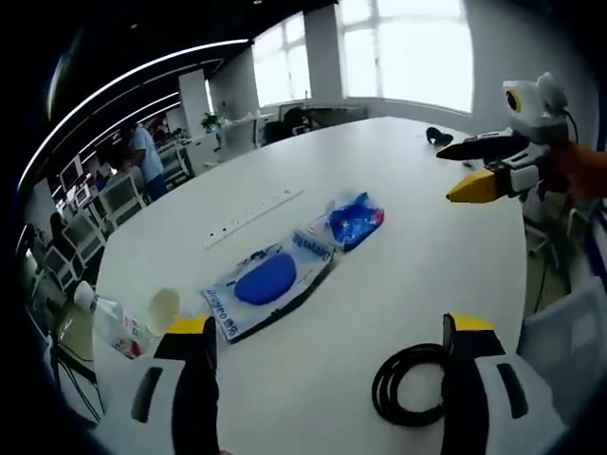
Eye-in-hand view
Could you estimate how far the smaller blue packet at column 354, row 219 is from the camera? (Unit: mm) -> 389
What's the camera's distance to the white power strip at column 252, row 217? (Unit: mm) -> 454
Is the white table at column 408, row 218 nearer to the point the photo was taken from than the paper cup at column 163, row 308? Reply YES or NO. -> NO.
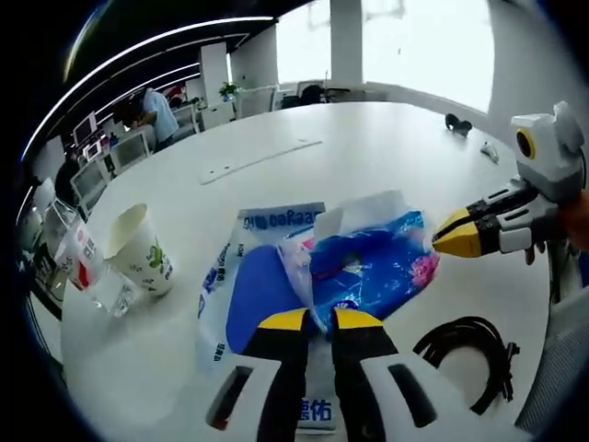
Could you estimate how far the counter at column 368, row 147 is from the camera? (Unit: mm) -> 415
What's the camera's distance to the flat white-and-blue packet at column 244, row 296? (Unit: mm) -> 151
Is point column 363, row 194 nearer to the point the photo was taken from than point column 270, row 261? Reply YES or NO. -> NO.
